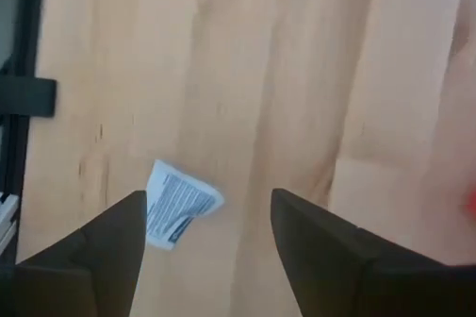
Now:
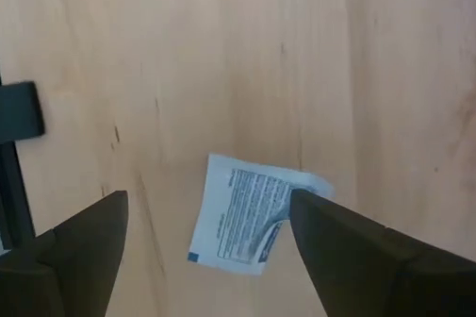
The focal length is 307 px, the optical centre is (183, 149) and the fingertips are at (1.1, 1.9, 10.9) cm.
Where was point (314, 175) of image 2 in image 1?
[217, 190]
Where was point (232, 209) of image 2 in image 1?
[160, 200]
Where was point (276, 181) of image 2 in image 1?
[192, 188]
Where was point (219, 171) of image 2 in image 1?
[159, 172]
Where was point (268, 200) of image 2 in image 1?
[184, 199]
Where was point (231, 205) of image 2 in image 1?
[161, 197]
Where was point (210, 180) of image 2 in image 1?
[152, 177]
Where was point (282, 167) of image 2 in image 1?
[199, 180]
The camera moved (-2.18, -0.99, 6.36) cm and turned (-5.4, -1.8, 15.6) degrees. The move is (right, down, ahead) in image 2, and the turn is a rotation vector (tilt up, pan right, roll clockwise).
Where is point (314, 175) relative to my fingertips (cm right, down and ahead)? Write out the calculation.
In image 1: (217, 190)
Lens distortion: small
Corrected for the turn = (217, 190) rotated by (5.4, 1.8, -15.6) degrees = (232, 149)
Disparity in x = 232 - 314 = -82 px
Pixels from centre = 232 - 183 = 49 px
Depth = (focal length * move right - pixels from centre * move ahead) / disparity = (307 * (-2.18) - 49 * 6.36) / (-82) = (-669.26 - 311.64) / (-82) = -980.9 / (-82) = 12.0 cm
Right of the camera = (x - centre x) * depth / focal length = (314 - 183) * 12.0 / 307 = 5.1 cm
Down from the camera = (y - centre y) * depth / focal length = (175 - 149) * 12.0 / 307 = 1.0 cm
From the fingertips = (right, down, depth) - fingertips = (5.1, 1.0, 12.0) - (1.1, 1.9, 10.9) = (4.0, -0.9, 1.1) cm
If I closed now, would that point be between the fingertips? maybe
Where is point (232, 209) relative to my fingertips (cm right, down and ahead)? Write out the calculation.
In image 1: (160, 200)
Lens distortion: small
Corrected for the turn = (160, 200) rotated by (5.4, 1.8, -15.6) degrees = (180, 174)
Disparity in x = 180 - 232 = -52 px
Pixels from centre = 180 - 183 = -3 px
Depth = (focal length * move right - pixels from centre * move ahead) / disparity = (307 * (-2.18) - (-3) * 6.36) / (-52) = (-669.26 - (-19.08)) / (-52) = -650.18 / (-52) = 12.5 cm
Right of the camera = (x - centre x) * depth / focal length = (232 - 183) * 12.5 / 307 = 2.0 cm
Down from the camera = (y - centre y) * depth / focal length = (209 - 149) * 12.5 / 307 = 2.4 cm
From the fingertips = (right, down, depth) - fingertips = (2.0, 2.4, 12.5) - (1.1, 1.9, 10.9) = (0.9, 0.5, 1.6) cm
If I closed now, would that point be between the fingertips? maybe
